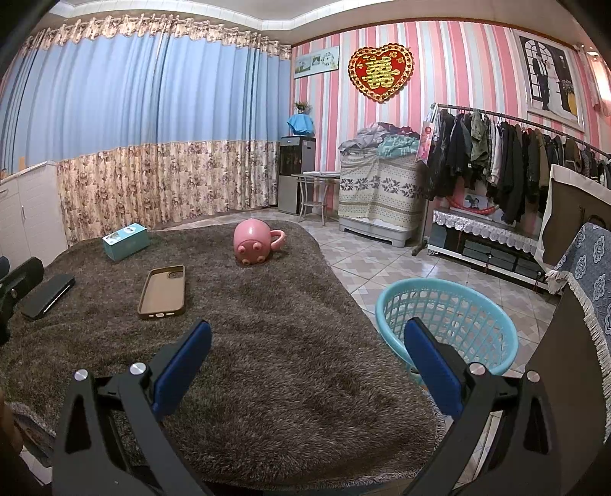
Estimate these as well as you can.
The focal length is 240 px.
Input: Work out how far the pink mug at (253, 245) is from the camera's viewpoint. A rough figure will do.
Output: 43 centimeters
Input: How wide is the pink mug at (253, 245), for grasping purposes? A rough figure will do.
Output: 8 centimeters
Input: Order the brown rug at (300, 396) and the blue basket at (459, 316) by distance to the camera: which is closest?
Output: the brown rug
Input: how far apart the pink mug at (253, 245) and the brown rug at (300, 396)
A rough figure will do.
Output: 29 centimeters
